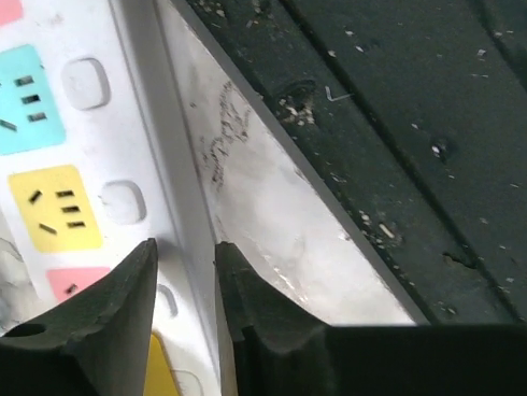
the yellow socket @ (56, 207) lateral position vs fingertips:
left by 5.1 cm
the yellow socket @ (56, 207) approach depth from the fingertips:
1.9 cm
